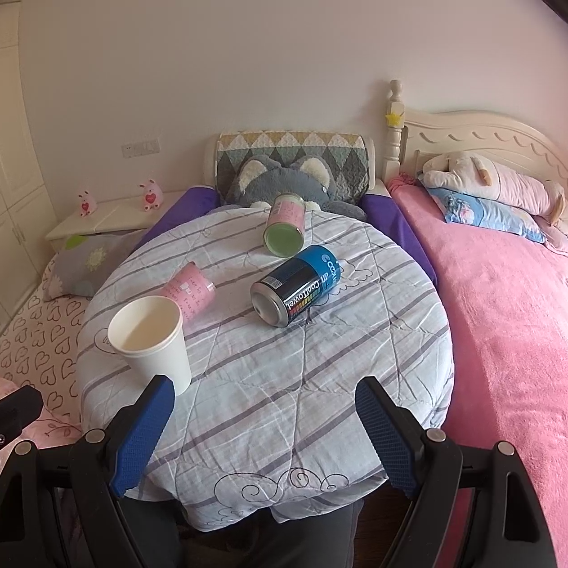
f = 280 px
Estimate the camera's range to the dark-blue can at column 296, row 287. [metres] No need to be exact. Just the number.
0.31
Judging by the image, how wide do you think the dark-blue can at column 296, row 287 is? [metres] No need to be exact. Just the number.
0.06
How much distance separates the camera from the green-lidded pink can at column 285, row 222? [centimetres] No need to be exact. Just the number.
41
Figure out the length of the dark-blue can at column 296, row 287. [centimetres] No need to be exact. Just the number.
12
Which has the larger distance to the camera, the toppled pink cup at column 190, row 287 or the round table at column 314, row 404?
toppled pink cup
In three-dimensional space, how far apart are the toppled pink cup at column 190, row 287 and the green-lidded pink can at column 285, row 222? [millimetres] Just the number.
185
